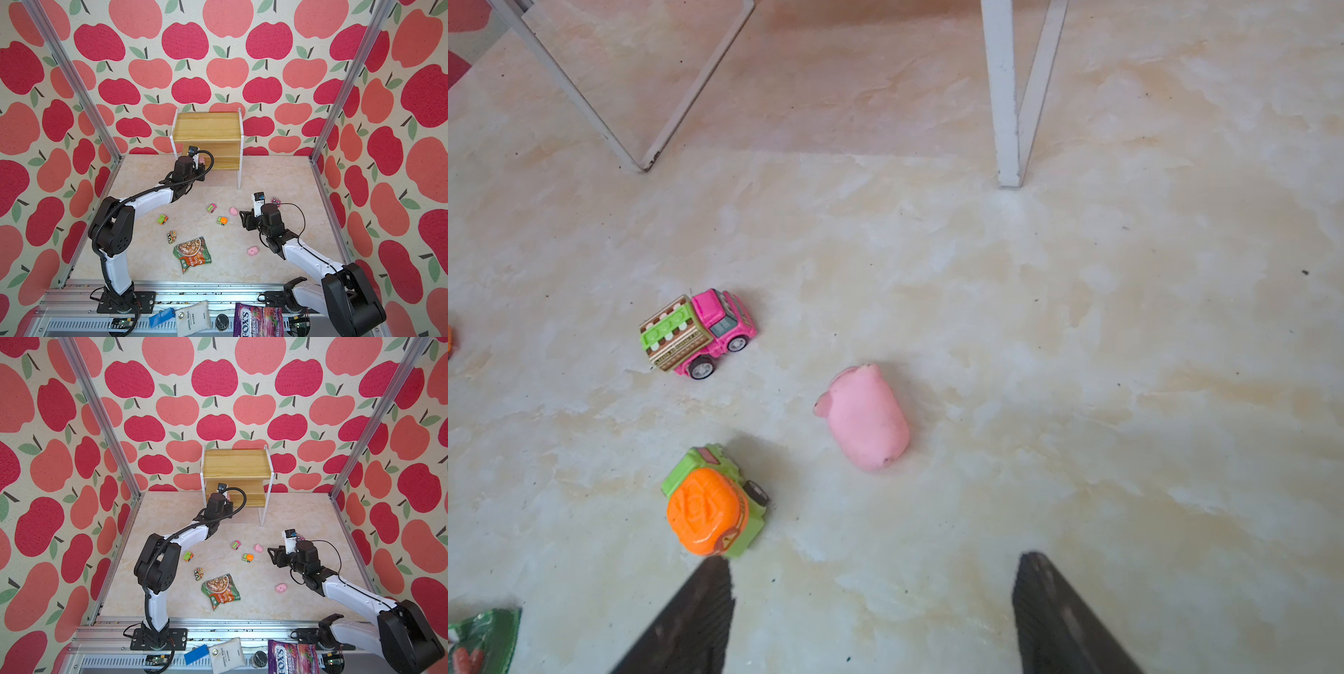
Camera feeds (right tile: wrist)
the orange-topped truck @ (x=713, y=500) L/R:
left
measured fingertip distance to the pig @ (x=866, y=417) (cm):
10
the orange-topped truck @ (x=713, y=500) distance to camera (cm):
19
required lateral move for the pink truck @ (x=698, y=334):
left
